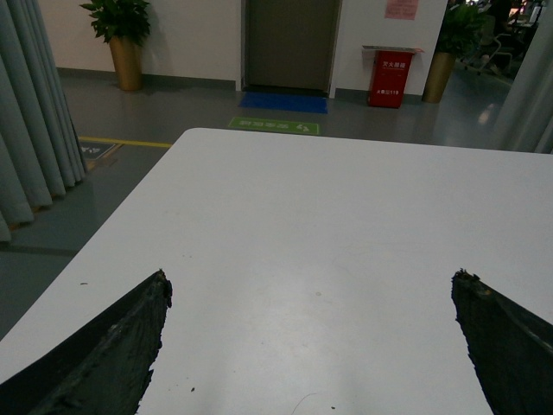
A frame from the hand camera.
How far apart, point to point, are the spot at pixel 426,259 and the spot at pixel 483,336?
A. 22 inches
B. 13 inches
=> B. 13 inches
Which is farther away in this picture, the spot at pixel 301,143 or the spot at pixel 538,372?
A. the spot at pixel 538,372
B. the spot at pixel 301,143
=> B. the spot at pixel 301,143
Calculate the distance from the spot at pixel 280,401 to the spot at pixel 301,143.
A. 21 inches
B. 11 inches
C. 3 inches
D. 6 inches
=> A. 21 inches
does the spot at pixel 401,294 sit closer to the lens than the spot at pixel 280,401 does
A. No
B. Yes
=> A. No
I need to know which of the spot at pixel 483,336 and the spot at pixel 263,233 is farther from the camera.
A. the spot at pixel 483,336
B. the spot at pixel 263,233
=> B. the spot at pixel 263,233
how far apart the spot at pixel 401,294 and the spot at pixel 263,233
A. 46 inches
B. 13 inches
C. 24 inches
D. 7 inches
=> D. 7 inches
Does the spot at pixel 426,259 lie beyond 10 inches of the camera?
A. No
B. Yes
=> B. Yes
